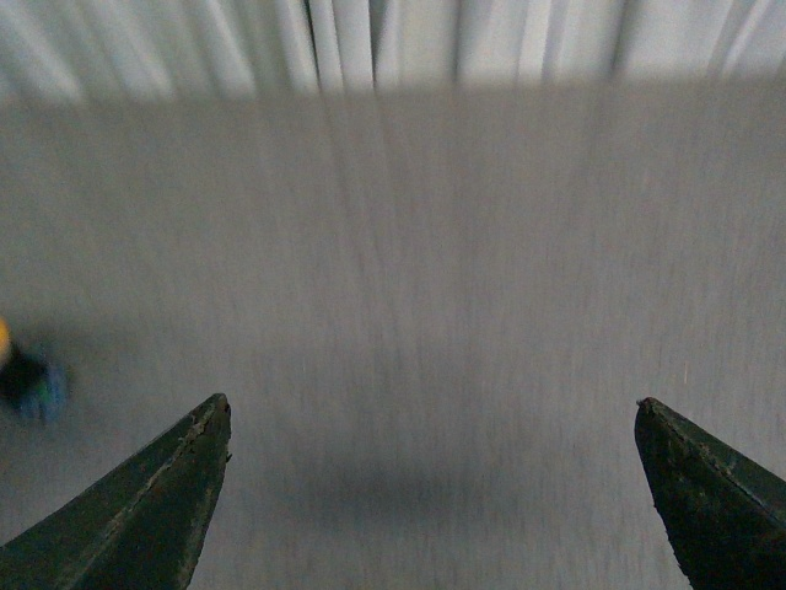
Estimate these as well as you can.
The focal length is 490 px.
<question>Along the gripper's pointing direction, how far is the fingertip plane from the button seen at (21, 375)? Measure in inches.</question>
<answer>7.5</answer>
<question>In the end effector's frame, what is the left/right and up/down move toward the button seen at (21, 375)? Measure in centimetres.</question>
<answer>26.9 to the left and 14.5 down</answer>
